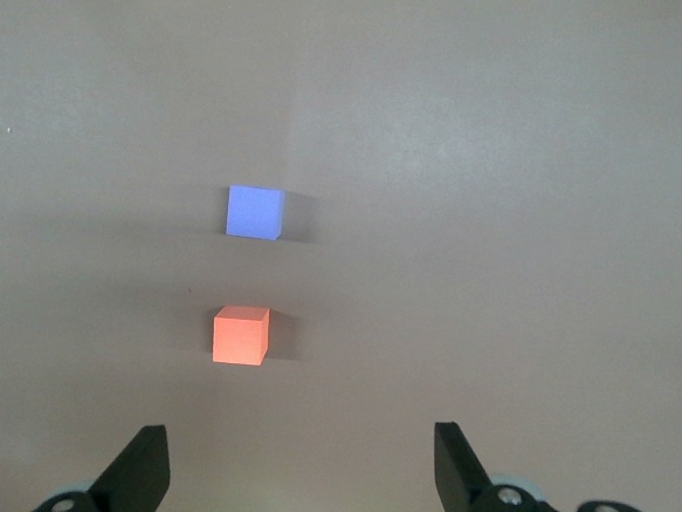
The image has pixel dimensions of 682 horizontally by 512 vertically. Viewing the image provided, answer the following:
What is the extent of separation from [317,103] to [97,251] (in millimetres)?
357

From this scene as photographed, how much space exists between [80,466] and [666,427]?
0.869 meters

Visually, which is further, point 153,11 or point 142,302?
point 142,302

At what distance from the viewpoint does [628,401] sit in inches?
25.21

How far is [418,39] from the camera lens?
0.557m

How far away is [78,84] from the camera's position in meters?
0.571

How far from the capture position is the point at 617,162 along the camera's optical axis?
581 mm

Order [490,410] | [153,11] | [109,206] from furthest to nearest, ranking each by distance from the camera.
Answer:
[490,410], [109,206], [153,11]

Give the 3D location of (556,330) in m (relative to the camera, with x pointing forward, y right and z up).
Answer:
(0.623, 0.296, -0.103)

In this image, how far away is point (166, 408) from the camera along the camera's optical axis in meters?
0.651

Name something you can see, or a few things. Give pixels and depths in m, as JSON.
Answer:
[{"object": "orange block", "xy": [241, 336], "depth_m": 0.570}, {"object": "purple block", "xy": [255, 210], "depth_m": 0.538}]

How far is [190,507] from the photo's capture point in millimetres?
681

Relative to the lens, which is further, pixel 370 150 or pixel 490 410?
pixel 490 410

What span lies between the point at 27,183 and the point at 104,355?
25.7cm

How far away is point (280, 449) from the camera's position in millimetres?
661

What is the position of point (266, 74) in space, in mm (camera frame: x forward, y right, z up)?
(566, -94, 226)

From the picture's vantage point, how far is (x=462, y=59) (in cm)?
56.1

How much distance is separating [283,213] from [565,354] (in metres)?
0.434
